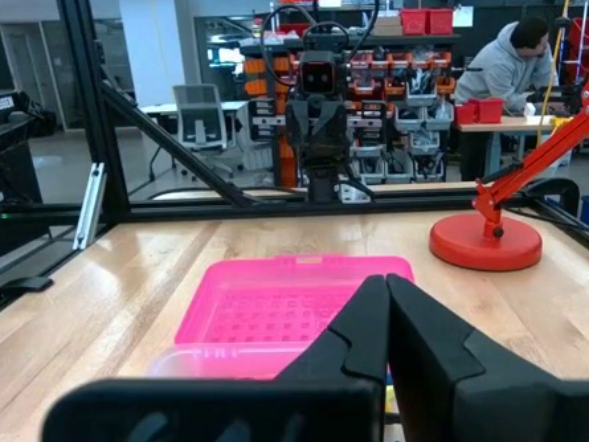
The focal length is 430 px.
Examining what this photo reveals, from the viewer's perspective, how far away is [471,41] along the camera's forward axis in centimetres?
331.5

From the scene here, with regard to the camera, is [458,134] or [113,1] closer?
[458,134]

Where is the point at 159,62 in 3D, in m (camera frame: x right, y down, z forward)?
(-1.132, -1.342, 3.759)

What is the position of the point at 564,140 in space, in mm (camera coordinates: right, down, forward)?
(255, -76, 379)

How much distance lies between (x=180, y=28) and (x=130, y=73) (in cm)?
57.8

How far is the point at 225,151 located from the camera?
3634 mm

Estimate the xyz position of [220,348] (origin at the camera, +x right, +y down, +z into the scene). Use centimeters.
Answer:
(-5.8, 10.1, 34.9)

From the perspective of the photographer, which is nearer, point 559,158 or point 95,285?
point 559,158

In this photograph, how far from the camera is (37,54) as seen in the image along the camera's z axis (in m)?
3.586

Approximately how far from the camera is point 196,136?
362.3cm

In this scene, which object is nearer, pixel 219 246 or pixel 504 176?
pixel 504 176

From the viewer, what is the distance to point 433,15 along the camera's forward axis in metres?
1.901

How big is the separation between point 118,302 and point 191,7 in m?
3.885

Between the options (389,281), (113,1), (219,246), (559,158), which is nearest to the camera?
(389,281)

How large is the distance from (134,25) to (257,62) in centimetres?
184.1

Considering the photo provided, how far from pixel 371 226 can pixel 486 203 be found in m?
0.180

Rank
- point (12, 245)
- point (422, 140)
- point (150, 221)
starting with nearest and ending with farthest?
point (150, 221) → point (422, 140) → point (12, 245)

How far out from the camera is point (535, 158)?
16.41 inches

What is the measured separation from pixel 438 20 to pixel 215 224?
1.717m

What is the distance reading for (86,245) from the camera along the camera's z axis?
0.641 m

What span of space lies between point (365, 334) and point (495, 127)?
2.131 m

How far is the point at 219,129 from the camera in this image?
3.591 metres

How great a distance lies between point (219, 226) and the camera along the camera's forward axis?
0.678 m
